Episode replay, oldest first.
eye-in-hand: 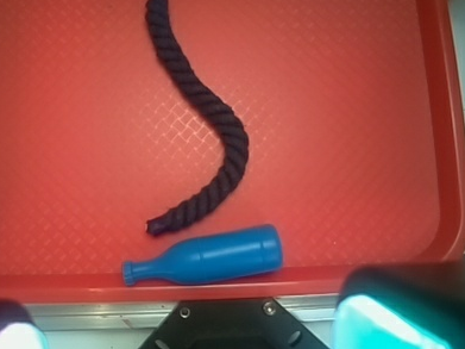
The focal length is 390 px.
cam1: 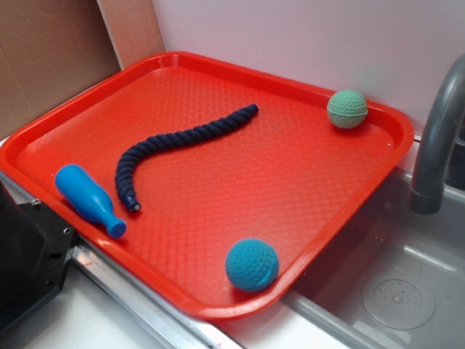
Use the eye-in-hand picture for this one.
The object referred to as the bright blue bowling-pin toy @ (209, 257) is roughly 11.1 centimetres long.
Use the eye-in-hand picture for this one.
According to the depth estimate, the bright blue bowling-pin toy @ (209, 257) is 26.8 centimetres from the camera.
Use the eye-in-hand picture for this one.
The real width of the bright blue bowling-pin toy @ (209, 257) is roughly 3.2 centimetres.
